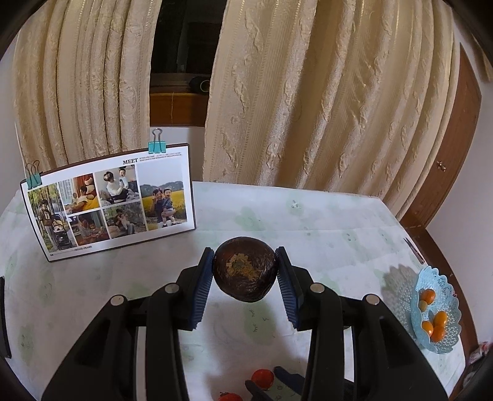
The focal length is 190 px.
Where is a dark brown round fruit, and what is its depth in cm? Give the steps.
Pixel: (245, 263)
Opposite edges: (215, 251), (273, 283)
Span in pixels = √((273 - 215)² + (283 - 251)²) = 66 px
True span ≈ 4.0 cm
Depth = focal length × true span / span in pixels = 190 × 4.0 / 66 = 11.5 cm
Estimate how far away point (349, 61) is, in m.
0.438
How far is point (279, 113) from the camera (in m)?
0.463
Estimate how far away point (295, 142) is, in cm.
61.8
